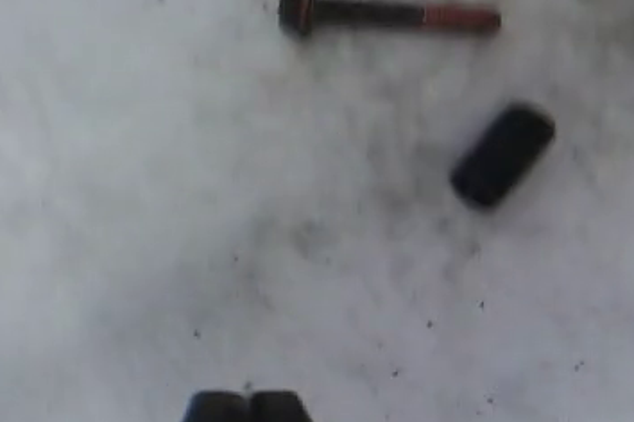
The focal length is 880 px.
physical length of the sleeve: 37 mm
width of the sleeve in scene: 19 mm
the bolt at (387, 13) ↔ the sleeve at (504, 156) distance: 61 mm
